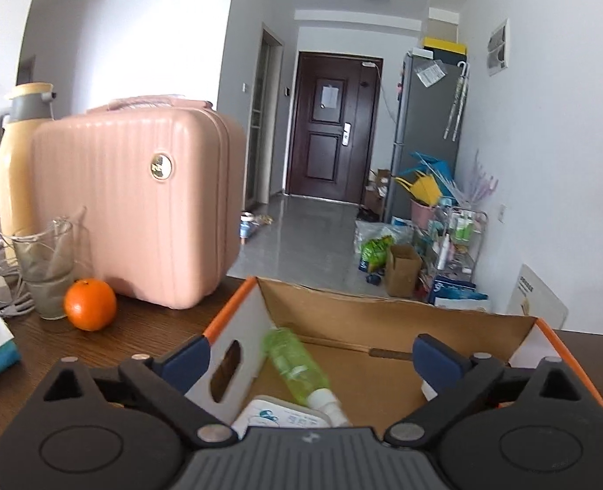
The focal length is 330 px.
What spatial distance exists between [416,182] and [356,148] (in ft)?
6.971

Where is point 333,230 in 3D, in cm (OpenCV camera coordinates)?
(32.5, -14.8, 338.5)

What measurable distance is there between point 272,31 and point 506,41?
8.274ft

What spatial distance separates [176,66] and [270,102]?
5.038 ft

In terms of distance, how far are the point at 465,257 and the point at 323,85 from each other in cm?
332.7

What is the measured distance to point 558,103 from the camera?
3.045 feet

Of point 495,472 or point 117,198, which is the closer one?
point 495,472

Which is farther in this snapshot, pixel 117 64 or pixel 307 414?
pixel 117 64

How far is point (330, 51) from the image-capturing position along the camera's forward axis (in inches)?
154.62

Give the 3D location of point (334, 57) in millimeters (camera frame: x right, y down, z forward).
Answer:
(430, -2567, 3977)

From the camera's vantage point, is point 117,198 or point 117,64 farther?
point 117,64

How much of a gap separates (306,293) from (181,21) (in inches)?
112.89

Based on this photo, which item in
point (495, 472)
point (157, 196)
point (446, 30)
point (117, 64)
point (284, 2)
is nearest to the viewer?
point (495, 472)

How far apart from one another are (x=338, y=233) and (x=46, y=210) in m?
3.047

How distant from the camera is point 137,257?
1.132ft

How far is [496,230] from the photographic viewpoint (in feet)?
5.052

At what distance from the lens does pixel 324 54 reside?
13.077 ft

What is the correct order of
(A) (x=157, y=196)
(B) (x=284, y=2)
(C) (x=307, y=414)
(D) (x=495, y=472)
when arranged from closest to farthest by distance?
(D) (x=495, y=472) → (C) (x=307, y=414) → (A) (x=157, y=196) → (B) (x=284, y=2)

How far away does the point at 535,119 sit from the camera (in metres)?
1.150

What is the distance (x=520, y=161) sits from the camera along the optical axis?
1.312 meters

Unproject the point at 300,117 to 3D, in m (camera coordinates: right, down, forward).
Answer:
(-0.027, -1.774, 4.355)

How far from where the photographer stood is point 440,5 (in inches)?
99.16

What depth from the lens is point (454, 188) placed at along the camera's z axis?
1982mm
